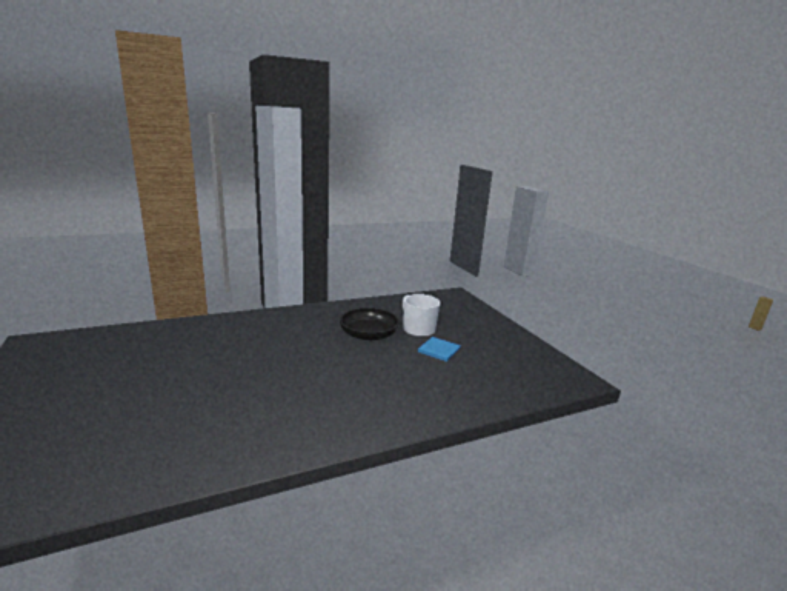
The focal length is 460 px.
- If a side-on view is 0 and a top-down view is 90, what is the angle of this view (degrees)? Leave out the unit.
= 22
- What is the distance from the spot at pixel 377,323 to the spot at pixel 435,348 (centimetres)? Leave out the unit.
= 17.3
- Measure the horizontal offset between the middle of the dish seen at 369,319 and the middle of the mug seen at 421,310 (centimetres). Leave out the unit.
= 12.1
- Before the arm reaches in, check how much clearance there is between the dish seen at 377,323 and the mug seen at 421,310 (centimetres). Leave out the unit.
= 1.3
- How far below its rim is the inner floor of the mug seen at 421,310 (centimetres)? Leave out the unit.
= 6.7
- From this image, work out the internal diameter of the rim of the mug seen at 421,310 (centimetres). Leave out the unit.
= 7.7
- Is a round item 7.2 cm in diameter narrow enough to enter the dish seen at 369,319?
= yes
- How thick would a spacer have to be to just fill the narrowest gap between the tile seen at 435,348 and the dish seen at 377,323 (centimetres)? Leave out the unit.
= 7.3
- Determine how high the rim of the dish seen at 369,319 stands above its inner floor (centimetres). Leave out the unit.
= 2.4
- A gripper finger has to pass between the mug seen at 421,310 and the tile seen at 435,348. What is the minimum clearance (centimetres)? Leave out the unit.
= 2.5
